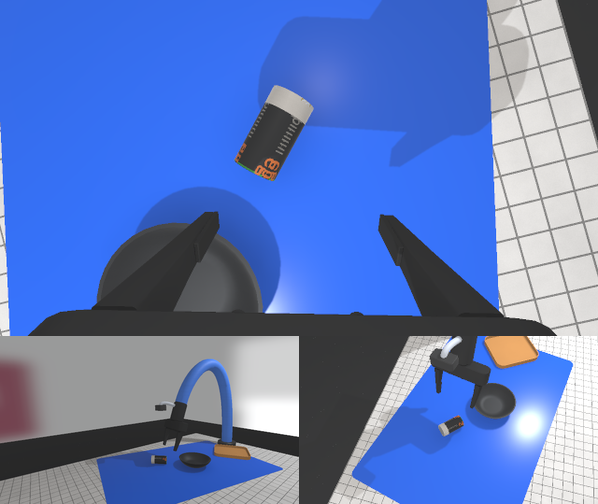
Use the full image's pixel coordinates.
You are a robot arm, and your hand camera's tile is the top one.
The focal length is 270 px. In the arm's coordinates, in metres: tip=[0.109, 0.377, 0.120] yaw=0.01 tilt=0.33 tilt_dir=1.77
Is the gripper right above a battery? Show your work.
Battery: at (274, 133)
Going straight down, the gripper lands at: (303, 207)
Error right in the image ≈ -0.018 m
Error up in the image ≈ 0.054 m
Image right, in the arm's axes = (cos(yaw), sin(yaw)) = (cos(0.01), sin(0.01)) = (1.000, 0.010)
Image up, in the arm's axes = (-sin(yaw), cos(yaw)) = (-0.010, 1.000)
Move = error right · image right + error up · image up = -0.018 · (1.000, 0.010) + 0.054 · (-0.010, 1.000) = (-0.019, 0.054) m
Target = tip + move = (0.109, 0.377) + (-0.019, 0.054) = (0.090, 0.431) m
Distance to move = √((-0.019)² + 0.054²) = 0.057 m
Lined up (within 0.02 m)? 0.057 ≥ 0.02, so no
